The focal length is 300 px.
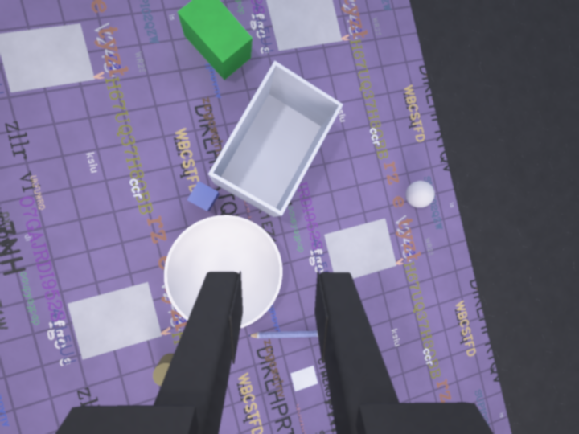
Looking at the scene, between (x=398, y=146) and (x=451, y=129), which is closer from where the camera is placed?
(x=398, y=146)

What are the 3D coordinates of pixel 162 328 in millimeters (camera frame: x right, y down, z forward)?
(-172, 150, 406)

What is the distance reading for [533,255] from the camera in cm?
133.0

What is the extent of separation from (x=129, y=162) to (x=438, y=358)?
0.543m

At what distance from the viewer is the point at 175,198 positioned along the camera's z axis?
41.2 centimetres

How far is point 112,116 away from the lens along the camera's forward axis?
1.314ft

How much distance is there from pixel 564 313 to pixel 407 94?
150.3 cm

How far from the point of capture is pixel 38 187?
1.261 feet

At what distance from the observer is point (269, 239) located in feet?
1.272

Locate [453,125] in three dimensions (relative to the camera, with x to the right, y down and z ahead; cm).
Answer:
(69.3, -38.7, 127.5)

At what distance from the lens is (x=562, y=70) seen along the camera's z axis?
137.4 cm

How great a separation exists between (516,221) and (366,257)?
1232 mm

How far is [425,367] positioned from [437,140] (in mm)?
359

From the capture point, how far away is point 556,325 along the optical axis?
1.343 metres

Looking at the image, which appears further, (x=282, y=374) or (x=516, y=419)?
(x=516, y=419)

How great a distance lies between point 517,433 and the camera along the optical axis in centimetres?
129.9

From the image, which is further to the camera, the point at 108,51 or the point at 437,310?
the point at 437,310

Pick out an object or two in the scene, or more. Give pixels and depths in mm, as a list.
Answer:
- cube [203,196]: 390 mm
- bowl [224,254]: 418 mm
- bin [275,141]: 433 mm
- block [216,35]: 378 mm
- pencil [284,334]: 425 mm
- cylinder [162,368]: 377 mm
